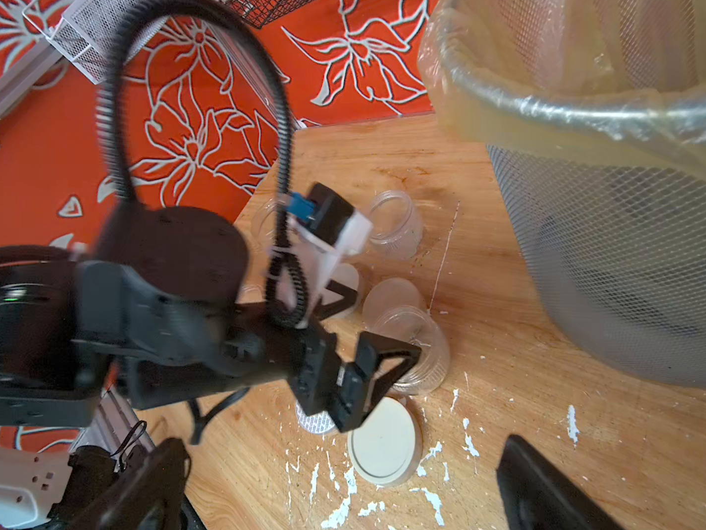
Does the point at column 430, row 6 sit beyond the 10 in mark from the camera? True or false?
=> true
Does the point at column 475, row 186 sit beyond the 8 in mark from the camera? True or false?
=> true
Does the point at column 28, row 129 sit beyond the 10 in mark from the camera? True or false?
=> true
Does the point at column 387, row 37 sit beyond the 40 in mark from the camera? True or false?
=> false
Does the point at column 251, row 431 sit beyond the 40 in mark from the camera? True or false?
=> false
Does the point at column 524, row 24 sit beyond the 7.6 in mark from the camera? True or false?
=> true
